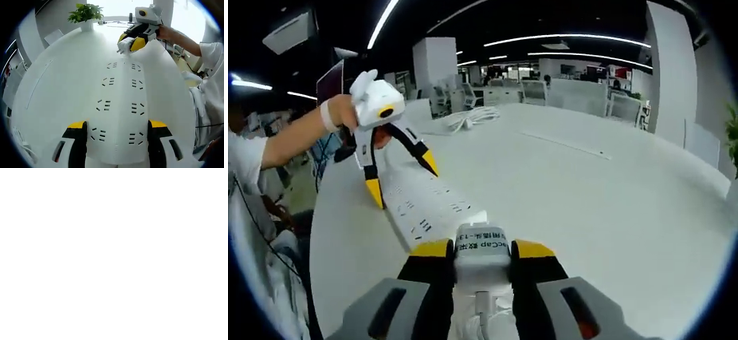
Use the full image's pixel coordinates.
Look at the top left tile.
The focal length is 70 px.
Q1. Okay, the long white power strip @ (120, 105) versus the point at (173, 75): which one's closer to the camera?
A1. The long white power strip @ (120, 105).

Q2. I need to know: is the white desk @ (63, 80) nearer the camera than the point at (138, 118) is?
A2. Nope.

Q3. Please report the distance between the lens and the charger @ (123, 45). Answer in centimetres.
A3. 17.0 cm.

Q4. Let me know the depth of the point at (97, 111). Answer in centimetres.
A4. 10.9 cm.

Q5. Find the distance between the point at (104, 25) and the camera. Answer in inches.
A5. 25.4 in.

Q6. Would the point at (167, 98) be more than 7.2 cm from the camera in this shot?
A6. Yep.

